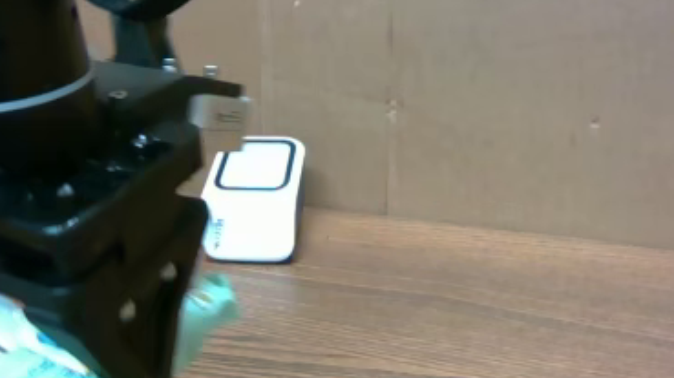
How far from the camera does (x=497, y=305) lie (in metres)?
0.48

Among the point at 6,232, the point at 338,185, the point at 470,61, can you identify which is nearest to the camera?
the point at 6,232

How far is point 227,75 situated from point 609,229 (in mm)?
429

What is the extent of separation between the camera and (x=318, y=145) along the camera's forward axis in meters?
0.66

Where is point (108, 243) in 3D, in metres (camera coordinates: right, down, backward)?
(-0.060, 0.014, -0.153)

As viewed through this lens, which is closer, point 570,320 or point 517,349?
point 517,349

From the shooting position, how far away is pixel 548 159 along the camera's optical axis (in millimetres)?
582

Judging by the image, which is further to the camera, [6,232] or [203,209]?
[203,209]

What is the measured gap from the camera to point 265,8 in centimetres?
62.4

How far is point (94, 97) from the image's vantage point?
0.17 m

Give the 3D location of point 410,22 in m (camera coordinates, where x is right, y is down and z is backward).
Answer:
(0.069, -0.157, -0.581)

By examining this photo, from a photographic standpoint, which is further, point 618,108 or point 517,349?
point 618,108

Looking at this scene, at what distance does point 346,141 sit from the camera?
25.44 inches

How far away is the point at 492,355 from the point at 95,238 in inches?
13.31

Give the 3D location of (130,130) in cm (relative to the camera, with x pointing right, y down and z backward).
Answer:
(-6.4, -1.8, -18.4)

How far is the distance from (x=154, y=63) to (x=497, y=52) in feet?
1.33

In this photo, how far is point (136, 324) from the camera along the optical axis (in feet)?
0.59

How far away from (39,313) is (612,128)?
526 mm

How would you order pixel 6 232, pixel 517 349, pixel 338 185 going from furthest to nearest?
pixel 338 185, pixel 517 349, pixel 6 232

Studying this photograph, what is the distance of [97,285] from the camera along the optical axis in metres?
0.15

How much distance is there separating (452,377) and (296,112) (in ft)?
1.17

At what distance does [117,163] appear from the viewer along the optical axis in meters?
0.17

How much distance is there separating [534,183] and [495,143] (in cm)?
5.5
